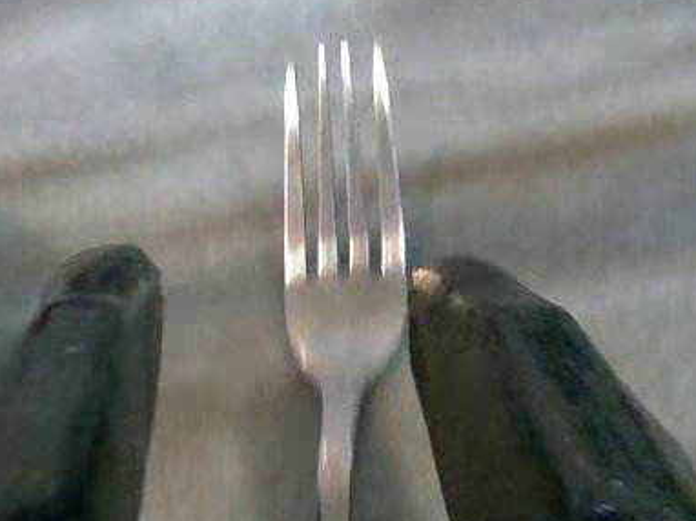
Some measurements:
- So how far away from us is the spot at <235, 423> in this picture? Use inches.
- It's 4.9 inches away.
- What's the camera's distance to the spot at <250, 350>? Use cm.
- Approximately 13.6 centimeters.
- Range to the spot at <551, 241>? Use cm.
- That's 14.7 centimeters.
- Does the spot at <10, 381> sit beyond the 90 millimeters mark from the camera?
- nope
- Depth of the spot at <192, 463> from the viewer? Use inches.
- Estimated at 4.8 inches.
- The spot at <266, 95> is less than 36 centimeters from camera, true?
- yep
